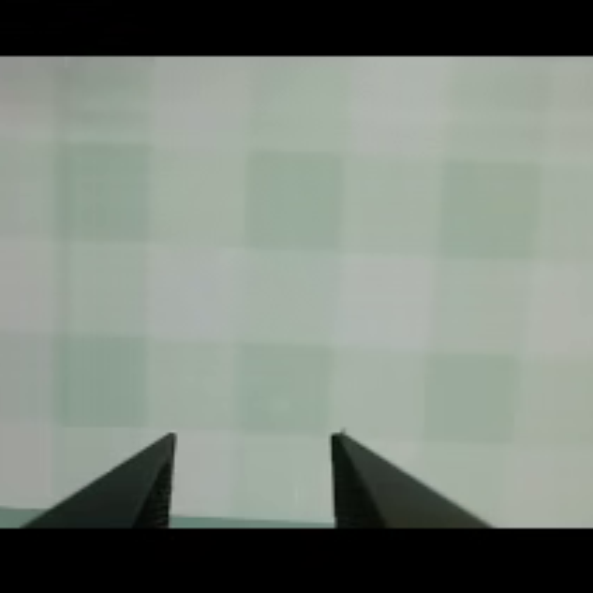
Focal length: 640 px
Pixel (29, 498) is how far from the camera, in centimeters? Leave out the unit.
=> 28.2
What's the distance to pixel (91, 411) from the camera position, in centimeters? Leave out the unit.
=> 28.0
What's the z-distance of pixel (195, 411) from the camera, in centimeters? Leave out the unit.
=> 28.3
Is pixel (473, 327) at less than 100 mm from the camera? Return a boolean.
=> false
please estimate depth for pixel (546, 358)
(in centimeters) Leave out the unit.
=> 29.2
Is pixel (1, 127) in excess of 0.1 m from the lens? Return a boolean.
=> true
